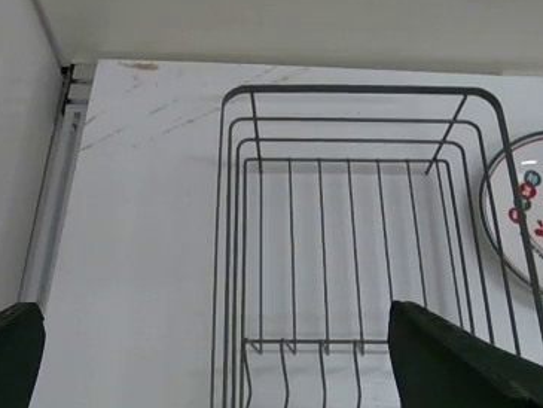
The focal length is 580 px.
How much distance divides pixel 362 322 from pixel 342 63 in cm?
31.4

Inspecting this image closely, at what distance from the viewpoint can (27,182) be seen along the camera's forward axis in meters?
0.60

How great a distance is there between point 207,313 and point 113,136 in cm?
23.1

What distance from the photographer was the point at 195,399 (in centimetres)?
50.9

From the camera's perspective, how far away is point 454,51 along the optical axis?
682mm

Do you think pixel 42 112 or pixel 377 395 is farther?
pixel 42 112

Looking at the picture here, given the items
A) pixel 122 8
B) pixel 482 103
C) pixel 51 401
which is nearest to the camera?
pixel 51 401

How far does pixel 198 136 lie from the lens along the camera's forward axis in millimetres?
643

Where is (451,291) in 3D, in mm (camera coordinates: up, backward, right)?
(-85, -568, 173)

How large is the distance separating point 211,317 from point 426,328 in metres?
0.44

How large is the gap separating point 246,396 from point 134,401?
10.1 cm

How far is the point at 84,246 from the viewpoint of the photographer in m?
0.58

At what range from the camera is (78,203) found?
599mm

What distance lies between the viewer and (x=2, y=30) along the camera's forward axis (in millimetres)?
544

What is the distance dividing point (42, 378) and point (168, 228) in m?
0.19

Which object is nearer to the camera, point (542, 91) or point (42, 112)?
point (42, 112)

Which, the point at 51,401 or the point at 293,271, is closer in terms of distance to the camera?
the point at 51,401

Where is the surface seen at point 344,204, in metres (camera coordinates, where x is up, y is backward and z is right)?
(-0.002, -0.608, 0.074)

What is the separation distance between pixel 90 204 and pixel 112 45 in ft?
0.67

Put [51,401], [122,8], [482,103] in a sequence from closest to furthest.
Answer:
[51,401]
[122,8]
[482,103]

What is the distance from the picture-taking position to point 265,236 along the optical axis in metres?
0.59

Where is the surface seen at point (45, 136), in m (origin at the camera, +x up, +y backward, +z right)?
(0.076, -0.646, -0.255)

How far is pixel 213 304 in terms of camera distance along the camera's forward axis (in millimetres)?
550
